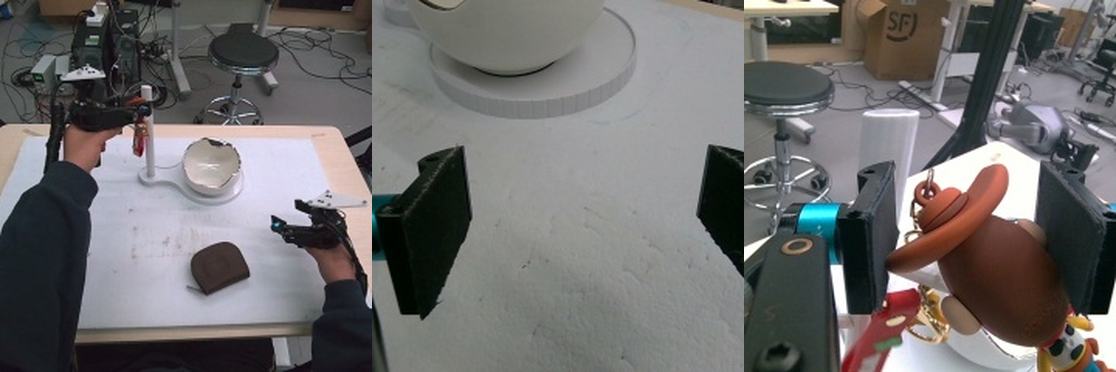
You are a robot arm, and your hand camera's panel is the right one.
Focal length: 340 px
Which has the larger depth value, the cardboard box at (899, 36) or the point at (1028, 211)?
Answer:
The cardboard box at (899, 36).
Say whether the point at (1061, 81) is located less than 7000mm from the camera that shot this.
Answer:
Yes.
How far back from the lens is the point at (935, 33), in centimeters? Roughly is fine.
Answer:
Around 246cm.
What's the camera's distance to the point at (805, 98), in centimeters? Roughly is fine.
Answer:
Around 95cm.
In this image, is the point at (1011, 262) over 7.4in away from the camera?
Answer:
No.
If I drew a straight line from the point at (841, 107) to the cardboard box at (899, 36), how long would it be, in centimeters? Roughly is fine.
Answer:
Around 74cm.
